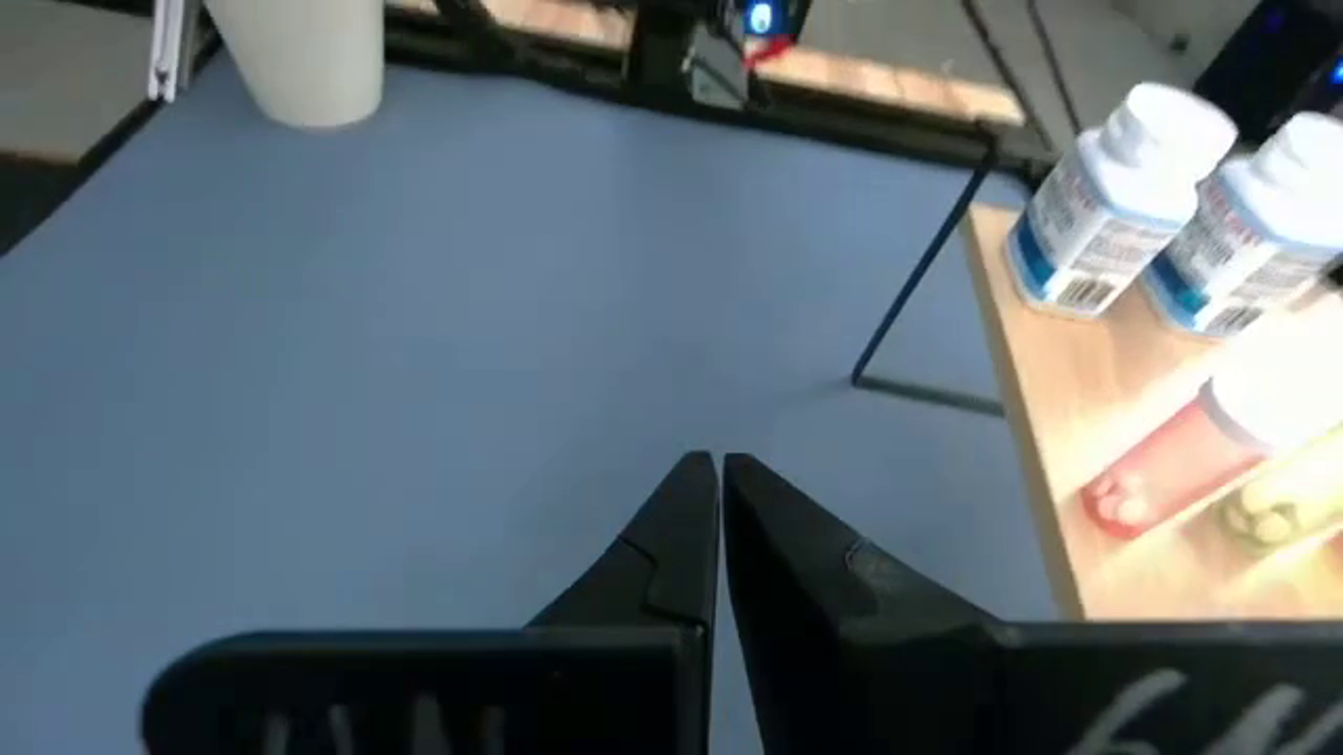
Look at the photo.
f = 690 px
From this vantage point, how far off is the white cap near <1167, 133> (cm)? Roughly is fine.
Close to 24cm.
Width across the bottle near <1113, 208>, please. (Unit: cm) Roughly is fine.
I'd say 5cm.
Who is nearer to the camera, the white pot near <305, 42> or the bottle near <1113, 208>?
The bottle is in front.
